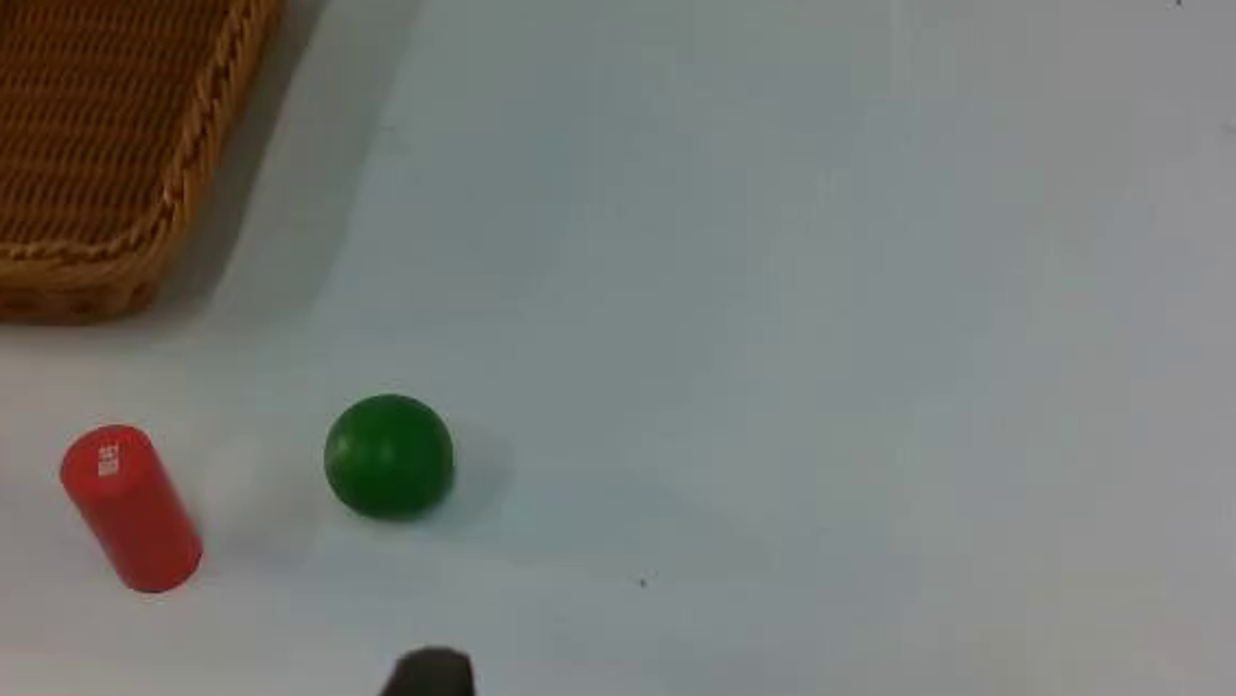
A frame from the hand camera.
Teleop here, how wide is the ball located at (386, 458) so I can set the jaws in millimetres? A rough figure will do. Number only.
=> 43
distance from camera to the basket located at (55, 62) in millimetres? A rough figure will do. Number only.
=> 630
